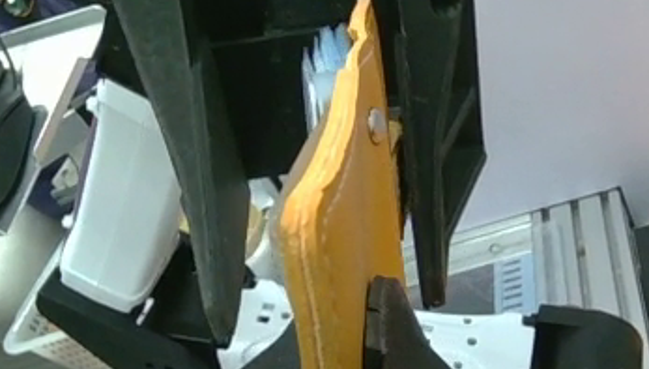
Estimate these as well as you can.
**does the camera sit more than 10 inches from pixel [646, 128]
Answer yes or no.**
yes

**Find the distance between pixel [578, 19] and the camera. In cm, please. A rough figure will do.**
~66 centimetres

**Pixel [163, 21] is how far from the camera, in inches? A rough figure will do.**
~8 inches

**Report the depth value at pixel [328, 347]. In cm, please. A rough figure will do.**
~9 centimetres

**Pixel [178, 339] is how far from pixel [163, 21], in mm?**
~315 millimetres

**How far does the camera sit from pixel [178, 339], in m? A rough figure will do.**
~0.49 metres

